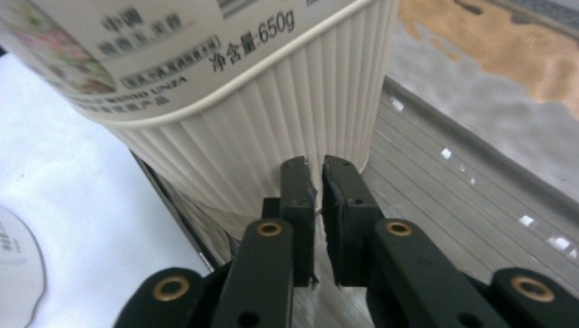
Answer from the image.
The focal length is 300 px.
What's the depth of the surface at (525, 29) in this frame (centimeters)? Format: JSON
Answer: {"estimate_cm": 12.1}
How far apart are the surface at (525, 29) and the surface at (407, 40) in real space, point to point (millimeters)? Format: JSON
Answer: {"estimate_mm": 62}
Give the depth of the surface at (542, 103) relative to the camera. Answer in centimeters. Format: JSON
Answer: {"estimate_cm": 13.4}
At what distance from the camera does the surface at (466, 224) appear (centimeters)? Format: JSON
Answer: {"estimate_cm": 15.4}
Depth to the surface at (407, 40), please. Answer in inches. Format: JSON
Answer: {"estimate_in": 6.9}
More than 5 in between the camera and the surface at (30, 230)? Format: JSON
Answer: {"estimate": true}
